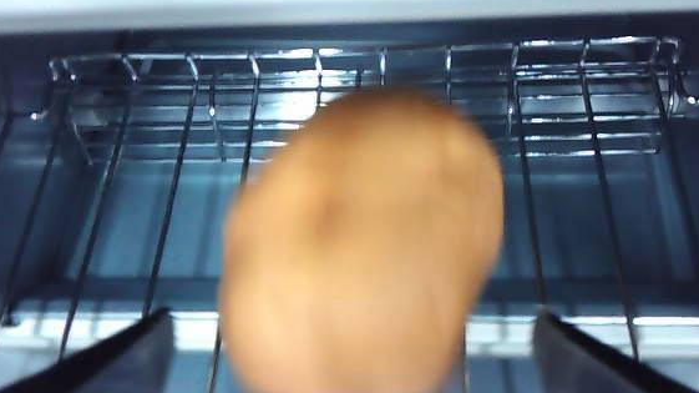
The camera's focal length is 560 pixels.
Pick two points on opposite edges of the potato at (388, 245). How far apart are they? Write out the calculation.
True size ≈ 6.2 cm
Endpoints: (224, 245), (499, 245)
Size in the image = 499 − 224 = 275 px
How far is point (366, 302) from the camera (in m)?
0.111
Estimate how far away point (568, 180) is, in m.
0.244
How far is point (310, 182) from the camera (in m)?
0.122
